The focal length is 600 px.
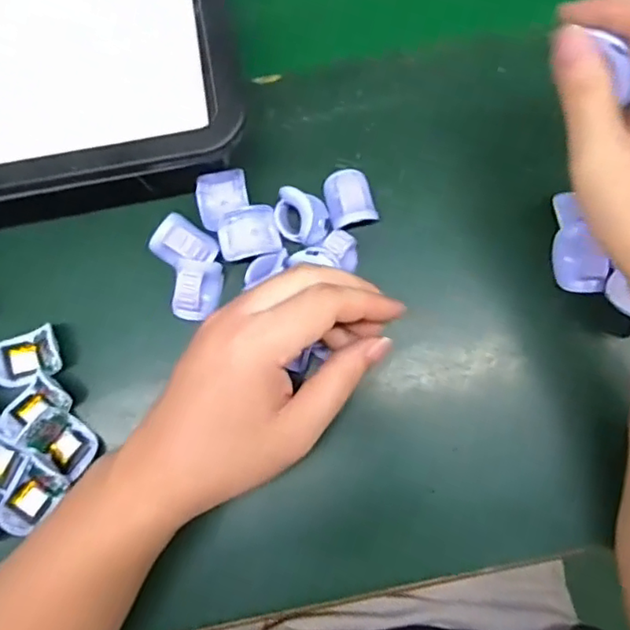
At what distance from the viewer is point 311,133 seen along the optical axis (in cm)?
41.0

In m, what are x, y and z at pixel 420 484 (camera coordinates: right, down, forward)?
(0.080, 0.126, 0.470)

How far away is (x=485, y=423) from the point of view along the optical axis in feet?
1.520

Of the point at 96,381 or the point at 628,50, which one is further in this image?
the point at 96,381

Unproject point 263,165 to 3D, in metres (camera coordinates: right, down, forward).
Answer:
(-0.036, -0.107, 0.410)

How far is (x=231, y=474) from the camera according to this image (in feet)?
0.974

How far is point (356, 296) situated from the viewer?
306mm

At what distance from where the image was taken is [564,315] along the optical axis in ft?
1.432

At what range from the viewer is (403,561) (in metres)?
0.461

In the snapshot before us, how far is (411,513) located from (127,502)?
0.244 m

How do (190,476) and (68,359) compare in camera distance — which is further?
(68,359)

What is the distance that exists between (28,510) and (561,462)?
0.350m

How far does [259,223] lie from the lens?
0.376 metres

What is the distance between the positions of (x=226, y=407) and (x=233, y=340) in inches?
1.18

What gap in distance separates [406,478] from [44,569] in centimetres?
26.3

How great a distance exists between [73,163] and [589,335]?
0.358 m

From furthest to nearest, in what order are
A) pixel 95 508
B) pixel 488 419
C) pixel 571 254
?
pixel 488 419, pixel 571 254, pixel 95 508

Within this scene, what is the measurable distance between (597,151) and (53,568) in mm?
321

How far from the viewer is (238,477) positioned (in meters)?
0.298

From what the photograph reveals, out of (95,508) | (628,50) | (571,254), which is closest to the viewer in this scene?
(628,50)

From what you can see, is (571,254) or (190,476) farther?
(571,254)

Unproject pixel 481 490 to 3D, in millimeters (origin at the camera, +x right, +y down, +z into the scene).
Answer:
(123, 126, 456)

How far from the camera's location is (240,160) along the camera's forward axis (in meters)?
0.400
